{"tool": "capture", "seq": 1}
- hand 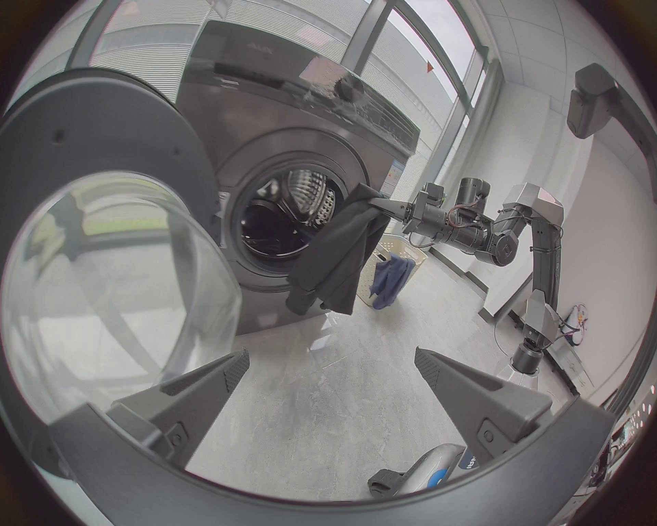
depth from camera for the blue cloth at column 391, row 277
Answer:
821 millimeters
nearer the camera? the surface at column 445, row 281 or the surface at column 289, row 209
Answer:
the surface at column 289, row 209
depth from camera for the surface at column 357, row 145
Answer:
367 millimeters
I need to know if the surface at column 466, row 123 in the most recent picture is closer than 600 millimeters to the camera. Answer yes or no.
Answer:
no
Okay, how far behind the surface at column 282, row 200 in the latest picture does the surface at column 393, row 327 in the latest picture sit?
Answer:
256 millimeters
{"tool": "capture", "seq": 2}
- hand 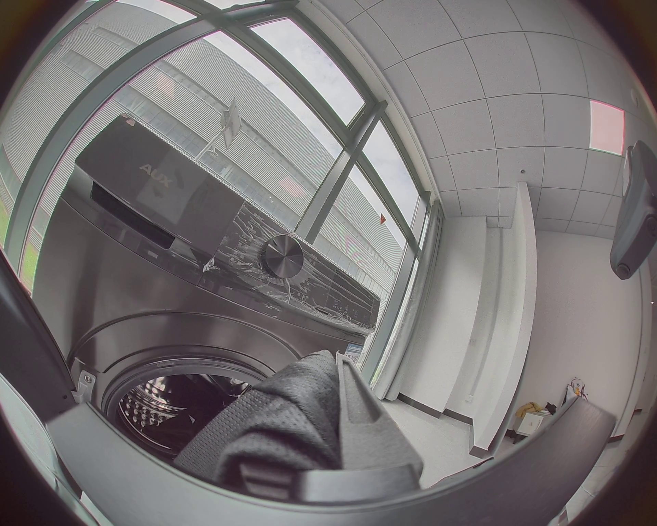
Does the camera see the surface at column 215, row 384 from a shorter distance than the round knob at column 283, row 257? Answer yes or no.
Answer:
no
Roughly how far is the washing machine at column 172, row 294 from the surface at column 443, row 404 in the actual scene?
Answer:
2671 millimeters
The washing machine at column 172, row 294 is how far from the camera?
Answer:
157 millimeters
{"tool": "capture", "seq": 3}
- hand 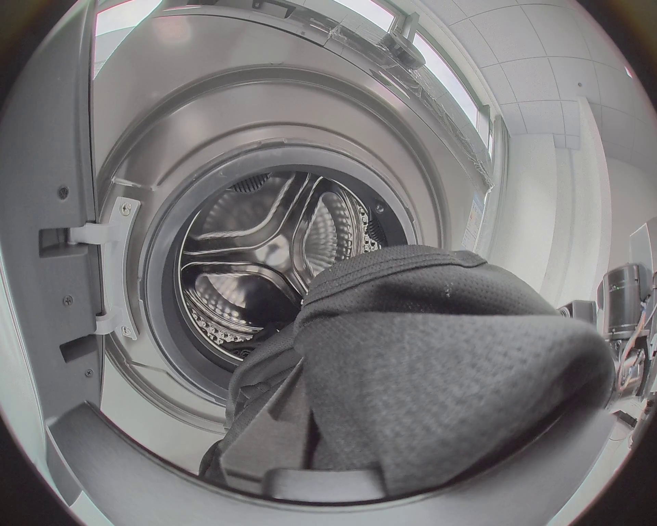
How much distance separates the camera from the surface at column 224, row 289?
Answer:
408 millimeters
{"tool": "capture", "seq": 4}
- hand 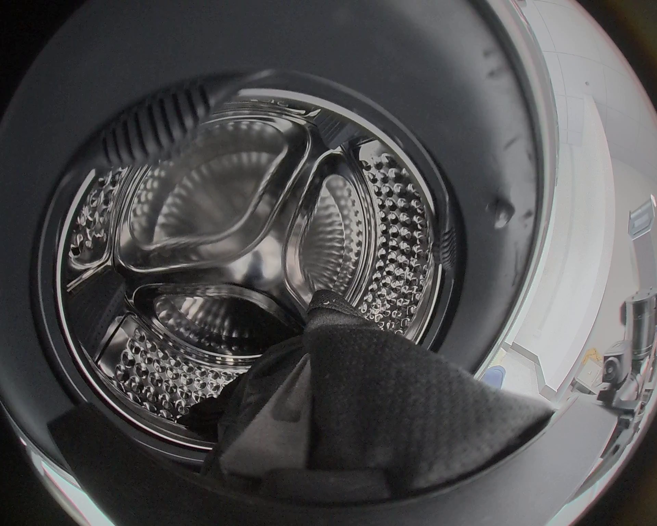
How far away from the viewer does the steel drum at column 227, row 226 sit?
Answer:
237 millimeters
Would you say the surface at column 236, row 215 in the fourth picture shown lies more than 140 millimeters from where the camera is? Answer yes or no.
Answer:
yes
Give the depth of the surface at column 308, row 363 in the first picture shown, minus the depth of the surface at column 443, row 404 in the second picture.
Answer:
-917 millimeters
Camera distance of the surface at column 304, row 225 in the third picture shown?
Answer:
439 millimeters
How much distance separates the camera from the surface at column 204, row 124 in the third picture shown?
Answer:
98 millimeters
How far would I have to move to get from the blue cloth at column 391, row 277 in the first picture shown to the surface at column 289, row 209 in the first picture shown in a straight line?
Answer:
557 millimeters
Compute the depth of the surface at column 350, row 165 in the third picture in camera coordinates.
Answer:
150 millimeters
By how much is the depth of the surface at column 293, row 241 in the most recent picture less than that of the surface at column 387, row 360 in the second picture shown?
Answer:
1570 millimeters
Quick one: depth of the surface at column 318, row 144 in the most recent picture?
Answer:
276 millimeters
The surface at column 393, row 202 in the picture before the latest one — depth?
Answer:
179 millimeters
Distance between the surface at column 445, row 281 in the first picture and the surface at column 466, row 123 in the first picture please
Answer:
1903 millimeters
